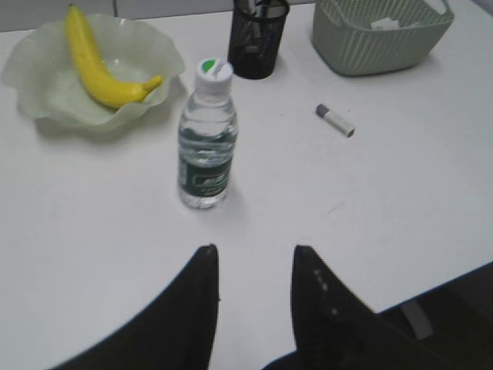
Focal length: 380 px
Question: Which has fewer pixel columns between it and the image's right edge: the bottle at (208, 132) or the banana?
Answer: the bottle

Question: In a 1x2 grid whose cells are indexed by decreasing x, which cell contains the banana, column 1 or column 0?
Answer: column 1

